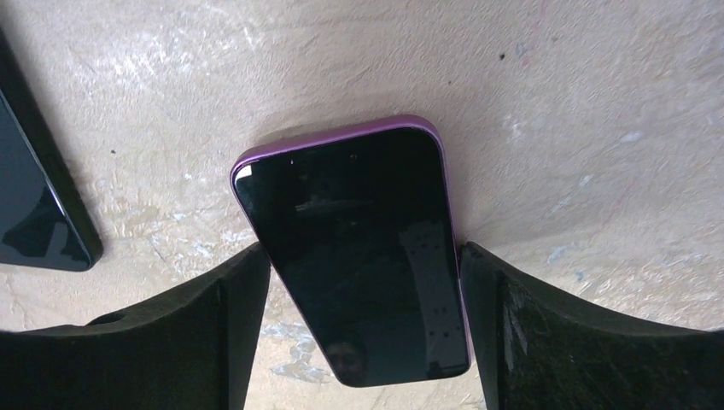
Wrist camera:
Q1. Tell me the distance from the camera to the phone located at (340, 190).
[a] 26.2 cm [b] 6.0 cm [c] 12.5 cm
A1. c

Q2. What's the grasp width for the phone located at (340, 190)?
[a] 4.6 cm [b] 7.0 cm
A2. b

